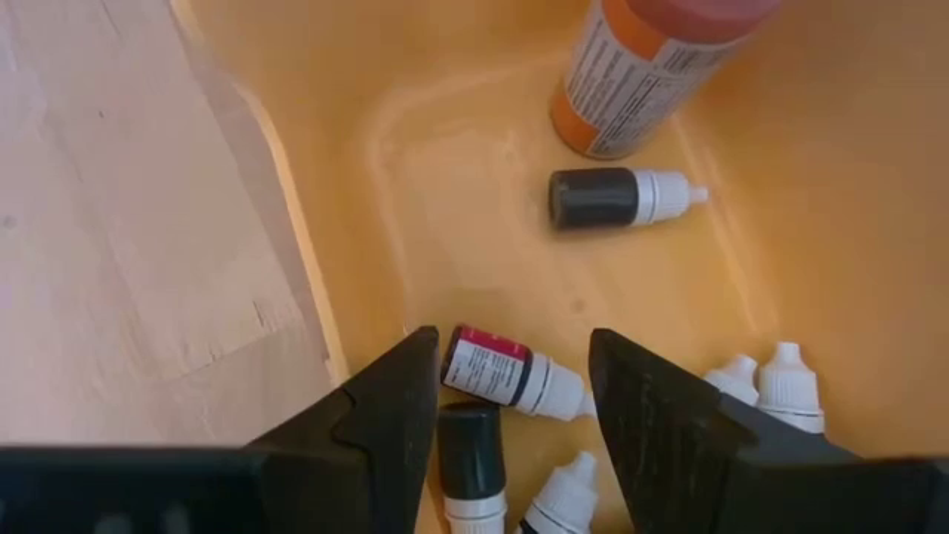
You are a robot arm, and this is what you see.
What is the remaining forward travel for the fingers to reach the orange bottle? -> 0.6 inches
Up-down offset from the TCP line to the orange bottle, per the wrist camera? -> Up: 2.5 inches
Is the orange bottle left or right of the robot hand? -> Right
